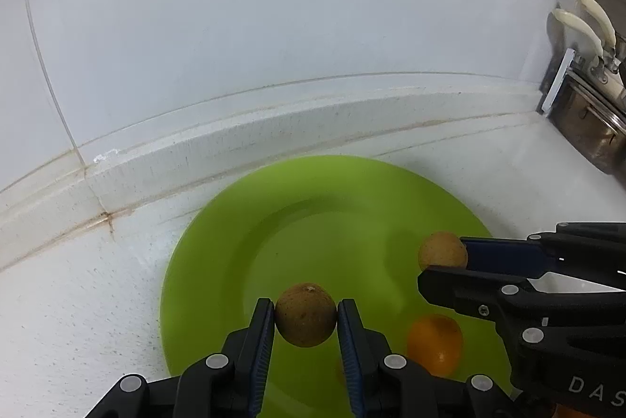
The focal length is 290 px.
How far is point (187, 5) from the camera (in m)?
0.12
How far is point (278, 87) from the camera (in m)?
0.20
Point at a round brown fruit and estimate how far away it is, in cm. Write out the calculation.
Location: (304, 310)
Edges: (305, 282), (305, 347)
Span in pixels = 347 - 282 = 65 px
Physical span ≈ 2.6 cm
Distance = focal length · physical span / span in pixels = 290 · 2.6 / 65 = 11.6 cm
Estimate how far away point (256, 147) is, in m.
0.22
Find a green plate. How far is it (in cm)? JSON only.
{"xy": [341, 222], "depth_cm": 19.3}
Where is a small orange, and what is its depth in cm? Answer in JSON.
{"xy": [436, 340], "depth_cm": 12.1}
